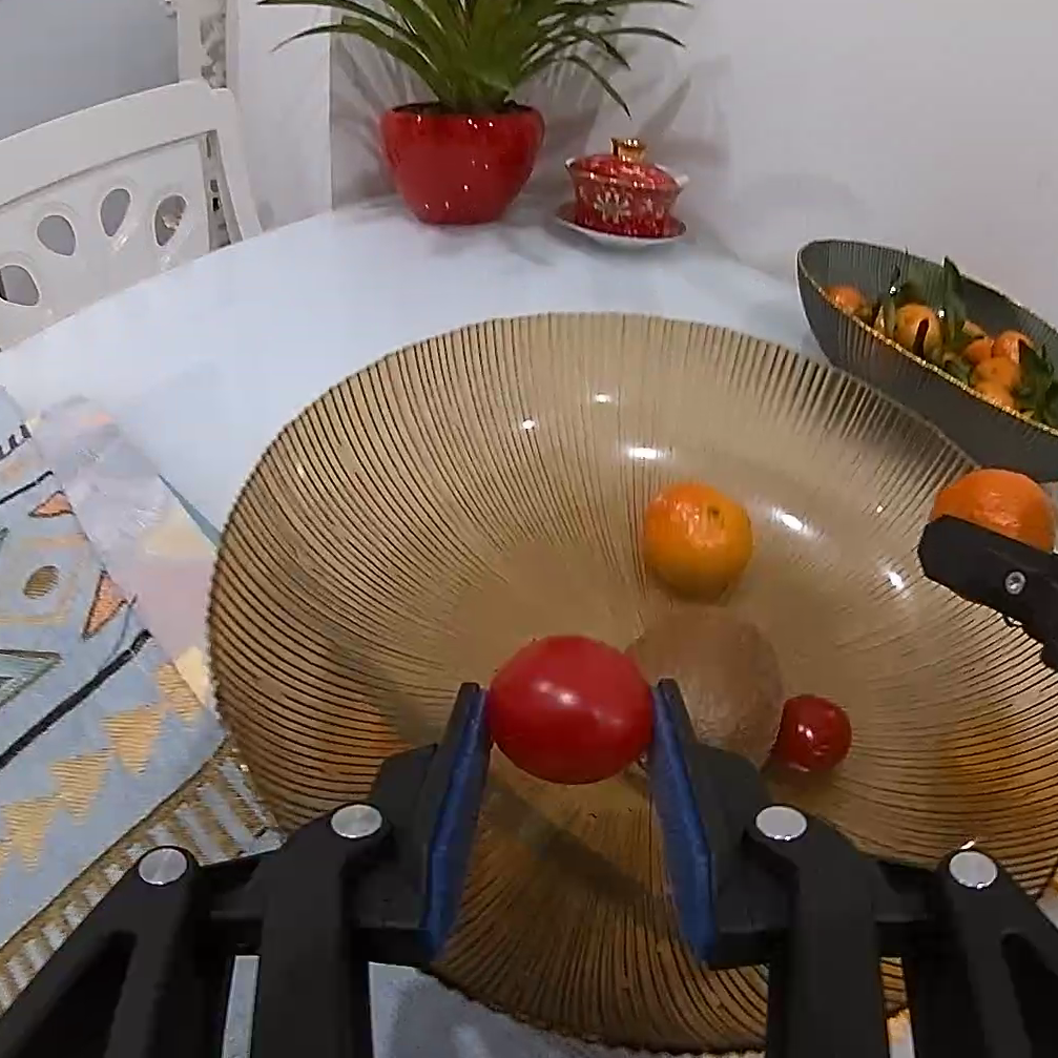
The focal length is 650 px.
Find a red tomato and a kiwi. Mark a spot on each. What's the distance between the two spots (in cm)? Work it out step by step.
Red tomato: pixel (566, 705), depth ~ 10.8 cm
Kiwi: pixel (724, 667), depth ~ 17.8 cm
Offset in the image plane ~ 4.6 cm
Depth offset = 17.8 - 10.8 = 7.0 cm
Total distance = sqrt(offset in the image plane**2 + depth offset**2) = sqrt(4.6**2 + 7.0**2) = 8.4 cm
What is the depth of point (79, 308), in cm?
46.6
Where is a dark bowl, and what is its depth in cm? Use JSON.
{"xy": [993, 435], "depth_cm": 28.6}
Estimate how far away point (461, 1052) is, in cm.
12.2
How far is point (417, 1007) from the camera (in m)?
0.129
